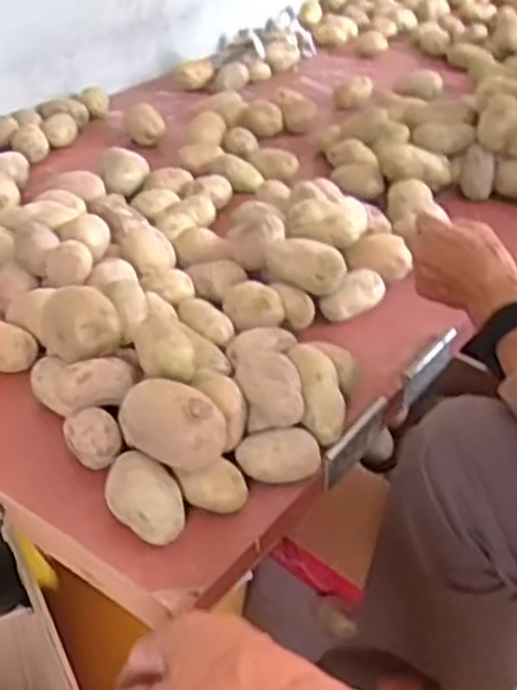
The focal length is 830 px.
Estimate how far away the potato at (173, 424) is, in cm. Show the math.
Edges: (118, 421), (226, 421)
True span: about 8.5 cm
Apparent span = 226 - 118 = 108 px
Distance from the camera = focal length * true span / apparent span = 830 * 8.5 / 108 = 65.3 cm
